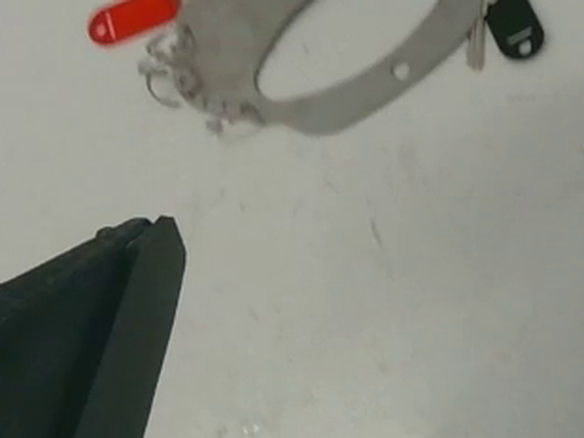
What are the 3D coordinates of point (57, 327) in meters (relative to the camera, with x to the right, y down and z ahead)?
(-0.028, 0.013, 0.110)

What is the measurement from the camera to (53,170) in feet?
1.350

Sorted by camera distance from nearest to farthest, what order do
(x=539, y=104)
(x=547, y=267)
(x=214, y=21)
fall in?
(x=547, y=267)
(x=539, y=104)
(x=214, y=21)

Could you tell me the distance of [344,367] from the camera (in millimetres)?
339

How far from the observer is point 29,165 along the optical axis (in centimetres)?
41.7

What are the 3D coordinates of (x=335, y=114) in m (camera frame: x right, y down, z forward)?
(0.021, -0.048, 0.377)

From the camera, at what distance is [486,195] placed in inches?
13.51

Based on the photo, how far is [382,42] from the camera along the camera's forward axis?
383 millimetres

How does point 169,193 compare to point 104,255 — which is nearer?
point 104,255

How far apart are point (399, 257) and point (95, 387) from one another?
23.5cm

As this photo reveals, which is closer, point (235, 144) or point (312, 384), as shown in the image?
point (312, 384)

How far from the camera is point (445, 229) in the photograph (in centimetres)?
34.4

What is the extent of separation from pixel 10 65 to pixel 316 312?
21.4cm

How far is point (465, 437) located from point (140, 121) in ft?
0.690

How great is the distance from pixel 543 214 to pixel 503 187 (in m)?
0.020

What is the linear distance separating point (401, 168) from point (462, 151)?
0.028 metres

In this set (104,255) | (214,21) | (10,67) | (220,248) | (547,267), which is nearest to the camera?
(104,255)

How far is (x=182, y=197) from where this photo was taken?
38.6cm

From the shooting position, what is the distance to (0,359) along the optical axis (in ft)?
0.317

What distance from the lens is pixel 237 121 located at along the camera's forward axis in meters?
0.391

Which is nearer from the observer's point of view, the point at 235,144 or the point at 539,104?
the point at 539,104

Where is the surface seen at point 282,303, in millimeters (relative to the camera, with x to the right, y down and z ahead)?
(-2, 35, 355)

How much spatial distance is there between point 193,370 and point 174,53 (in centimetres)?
15.6
